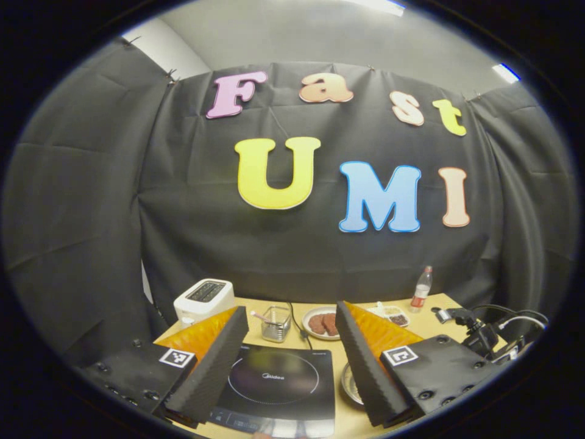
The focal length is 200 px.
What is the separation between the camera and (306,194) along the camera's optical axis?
781 mm

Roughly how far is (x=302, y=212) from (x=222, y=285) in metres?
0.46

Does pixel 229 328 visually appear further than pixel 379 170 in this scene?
No

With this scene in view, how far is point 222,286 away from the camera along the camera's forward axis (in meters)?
0.65

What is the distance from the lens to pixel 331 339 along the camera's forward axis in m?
0.56

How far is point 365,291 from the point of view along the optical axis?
0.81m

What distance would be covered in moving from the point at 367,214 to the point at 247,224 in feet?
1.69

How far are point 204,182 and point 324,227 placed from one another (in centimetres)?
58.4

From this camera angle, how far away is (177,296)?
79.7 centimetres

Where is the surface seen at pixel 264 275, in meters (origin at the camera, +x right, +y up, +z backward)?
(-0.127, -0.296, -0.860)

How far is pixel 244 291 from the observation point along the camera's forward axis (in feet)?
2.88

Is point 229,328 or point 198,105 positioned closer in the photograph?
point 229,328

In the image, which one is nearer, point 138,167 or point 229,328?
point 229,328

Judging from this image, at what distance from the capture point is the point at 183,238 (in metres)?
0.80

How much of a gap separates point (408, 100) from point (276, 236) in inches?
40.86

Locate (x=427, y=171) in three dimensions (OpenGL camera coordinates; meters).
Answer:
(0.618, 0.254, -0.709)

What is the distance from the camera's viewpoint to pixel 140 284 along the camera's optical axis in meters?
0.67
